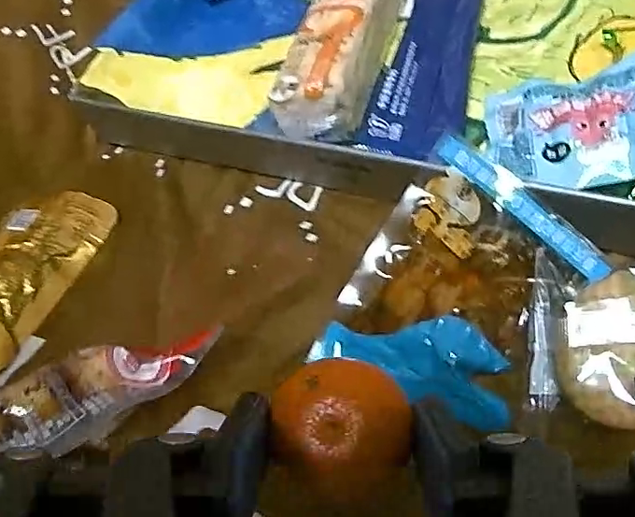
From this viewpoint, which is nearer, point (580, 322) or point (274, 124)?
point (580, 322)

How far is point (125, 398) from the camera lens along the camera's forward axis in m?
0.204

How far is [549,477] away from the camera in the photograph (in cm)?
8.4

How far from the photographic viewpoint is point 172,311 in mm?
271

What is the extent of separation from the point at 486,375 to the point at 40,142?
25.7cm

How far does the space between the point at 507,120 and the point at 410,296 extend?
0.095 meters

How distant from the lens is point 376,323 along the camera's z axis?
0.235 meters

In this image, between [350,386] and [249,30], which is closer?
[350,386]

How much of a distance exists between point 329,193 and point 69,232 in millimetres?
118

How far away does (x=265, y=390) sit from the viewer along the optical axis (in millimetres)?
236

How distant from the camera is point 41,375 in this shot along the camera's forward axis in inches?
7.98

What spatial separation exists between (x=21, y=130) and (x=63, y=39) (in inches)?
2.84

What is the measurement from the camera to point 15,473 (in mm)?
84

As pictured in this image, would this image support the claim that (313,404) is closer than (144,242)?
Yes

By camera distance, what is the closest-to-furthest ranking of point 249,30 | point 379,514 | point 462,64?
point 379,514, point 462,64, point 249,30

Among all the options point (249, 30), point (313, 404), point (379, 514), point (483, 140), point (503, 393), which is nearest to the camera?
point (313, 404)

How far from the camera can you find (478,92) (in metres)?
0.302

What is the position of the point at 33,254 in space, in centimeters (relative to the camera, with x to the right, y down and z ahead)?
(-12.6, -0.1, 29.2)

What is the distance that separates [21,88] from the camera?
0.346 m

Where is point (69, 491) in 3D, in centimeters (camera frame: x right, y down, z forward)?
(-3.3, 3.1, 8.6)

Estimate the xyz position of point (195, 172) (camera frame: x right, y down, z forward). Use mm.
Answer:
(-58, -41, 329)

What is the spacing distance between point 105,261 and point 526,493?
0.816ft

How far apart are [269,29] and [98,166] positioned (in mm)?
124
